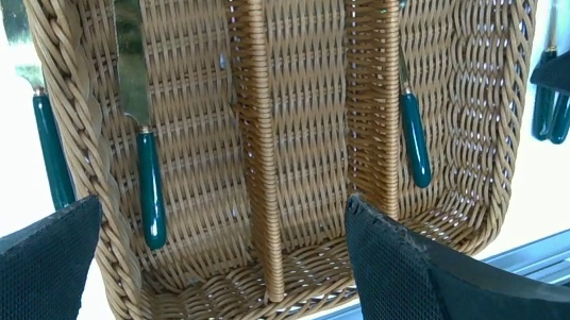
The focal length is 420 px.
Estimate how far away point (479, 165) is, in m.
0.322
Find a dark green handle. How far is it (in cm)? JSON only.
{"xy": [413, 129], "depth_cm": 31.8}
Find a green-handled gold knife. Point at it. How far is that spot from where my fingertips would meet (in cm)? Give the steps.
Where the fingertips would meet: pixel (220, 203), depth ≈ 14.9 cm
Green-handled gold knife: pixel (132, 65), depth ≈ 24.7 cm
Forward = object depth − fingertip depth = 24.7 − 14.9 = 9.8 cm
Right of the fingertips ≈ -5.6 cm
Down from the fingertips ≈ -7.1 cm
Straight-line distance = √(forward² + right² + down²) = √(9.8² + (-5.6)² + (-7.1)²) = 13.3 cm
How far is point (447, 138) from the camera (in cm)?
34.1
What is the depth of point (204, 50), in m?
0.262
